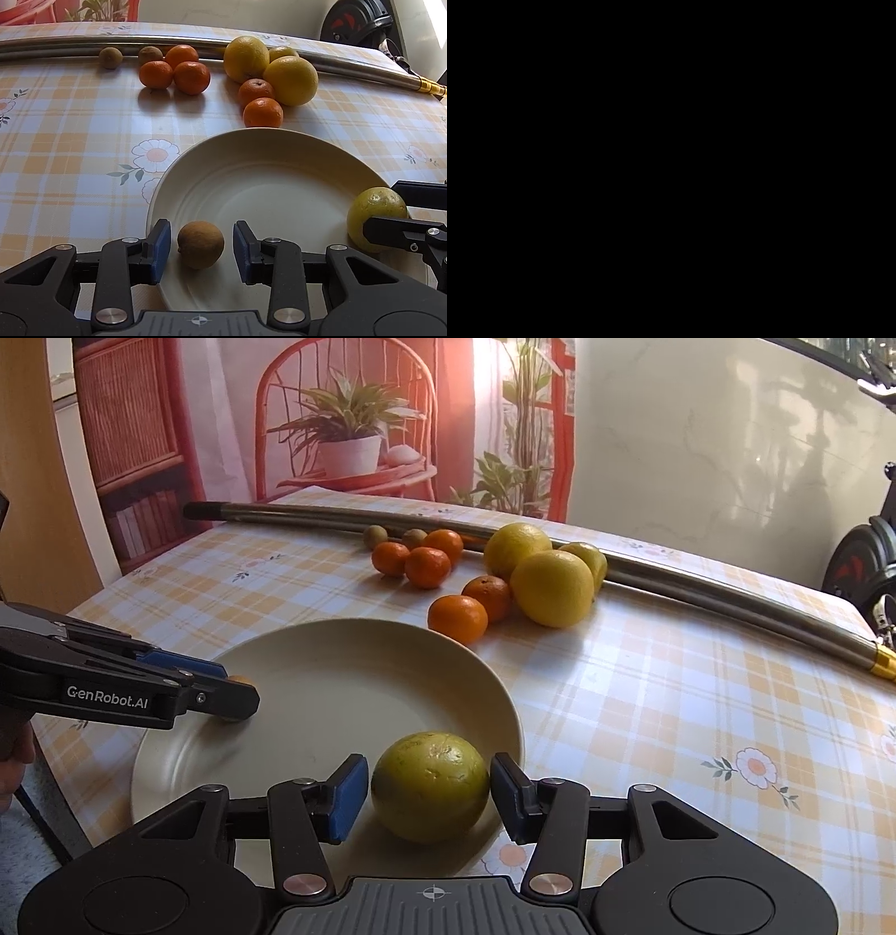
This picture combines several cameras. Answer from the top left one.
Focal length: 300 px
1. check: width of the small brown fruit @ (201,245) < 4.3 centimetres? True or false?
True
2. How far back from the lens is the cream plate @ (258,161)? Roughly is fine.
24 centimetres
